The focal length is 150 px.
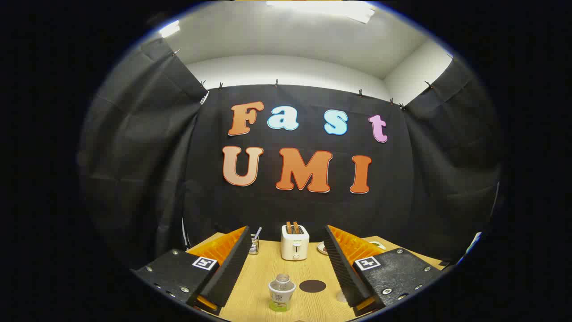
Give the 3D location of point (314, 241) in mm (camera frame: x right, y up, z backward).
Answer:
(159, -554, -820)

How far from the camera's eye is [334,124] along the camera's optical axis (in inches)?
39.92

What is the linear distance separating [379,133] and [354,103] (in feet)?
1.224

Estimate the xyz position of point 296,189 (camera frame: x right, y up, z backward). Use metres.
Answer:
(0.040, -0.161, -0.893)

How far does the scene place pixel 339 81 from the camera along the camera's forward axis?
1696 mm

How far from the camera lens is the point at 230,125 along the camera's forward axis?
39.55 inches

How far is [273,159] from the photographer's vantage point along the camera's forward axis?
36.73 inches

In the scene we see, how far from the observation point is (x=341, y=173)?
92.3 cm

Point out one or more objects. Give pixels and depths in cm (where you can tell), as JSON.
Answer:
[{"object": "wooden table", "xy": [250, 290]}, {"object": "clear bottle", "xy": [281, 293]}, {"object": "small wire holder", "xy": [254, 244]}, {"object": "dark round coaster", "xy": [312, 286]}, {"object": "cream toaster", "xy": [295, 242], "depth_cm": 54.2}]

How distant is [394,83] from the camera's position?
162.4 centimetres

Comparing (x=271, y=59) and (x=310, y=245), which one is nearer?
(x=310, y=245)

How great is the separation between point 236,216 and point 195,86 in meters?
1.294

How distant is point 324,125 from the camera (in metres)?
1.006

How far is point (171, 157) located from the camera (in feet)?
2.489

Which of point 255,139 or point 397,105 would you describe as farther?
point 397,105

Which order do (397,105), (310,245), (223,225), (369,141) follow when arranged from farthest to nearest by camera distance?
(397,105) > (369,141) > (223,225) > (310,245)

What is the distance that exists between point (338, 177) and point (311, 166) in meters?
0.198

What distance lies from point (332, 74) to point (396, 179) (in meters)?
1.902
